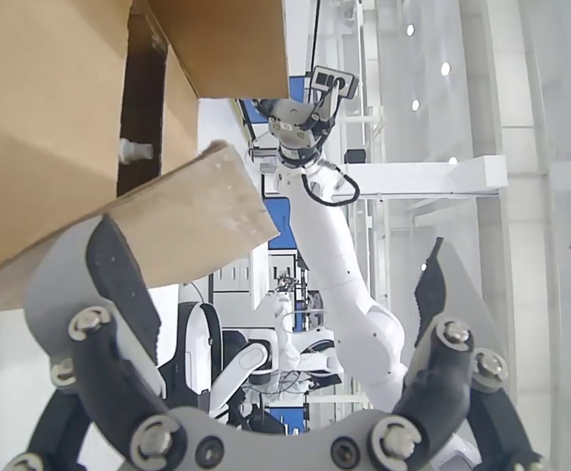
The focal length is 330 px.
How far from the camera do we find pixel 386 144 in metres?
6.283

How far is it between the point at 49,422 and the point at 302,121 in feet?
1.337

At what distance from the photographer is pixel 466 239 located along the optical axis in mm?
5490

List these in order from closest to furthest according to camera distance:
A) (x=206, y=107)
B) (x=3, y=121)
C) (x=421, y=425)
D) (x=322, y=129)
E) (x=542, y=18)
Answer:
(x=421, y=425)
(x=3, y=121)
(x=322, y=129)
(x=206, y=107)
(x=542, y=18)

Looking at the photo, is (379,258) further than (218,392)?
Yes

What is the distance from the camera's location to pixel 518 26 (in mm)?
4378

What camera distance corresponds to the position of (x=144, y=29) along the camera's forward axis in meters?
0.274

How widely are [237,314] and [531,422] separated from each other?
4606 millimetres

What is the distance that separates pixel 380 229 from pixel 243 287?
4674mm

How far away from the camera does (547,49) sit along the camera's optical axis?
13.503 ft

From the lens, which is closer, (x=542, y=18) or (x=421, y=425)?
(x=421, y=425)

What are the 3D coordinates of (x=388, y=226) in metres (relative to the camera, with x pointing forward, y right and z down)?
(6.944, 2.206, -0.197)

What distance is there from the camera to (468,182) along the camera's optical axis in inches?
193.39

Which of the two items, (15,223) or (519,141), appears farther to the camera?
(519,141)

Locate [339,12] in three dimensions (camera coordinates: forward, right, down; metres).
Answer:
(5.627, 0.982, -4.040)

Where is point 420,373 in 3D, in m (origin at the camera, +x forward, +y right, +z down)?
(0.076, 0.032, 0.032)

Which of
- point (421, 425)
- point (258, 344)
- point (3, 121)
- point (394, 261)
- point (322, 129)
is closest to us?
point (421, 425)

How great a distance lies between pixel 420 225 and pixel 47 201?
280.53 inches

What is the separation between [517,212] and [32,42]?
559.1 centimetres

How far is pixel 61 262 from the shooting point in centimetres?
8.3

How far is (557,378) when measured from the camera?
440.1 cm

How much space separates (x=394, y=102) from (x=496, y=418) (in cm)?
695.2

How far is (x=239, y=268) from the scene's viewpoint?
10.183 feet
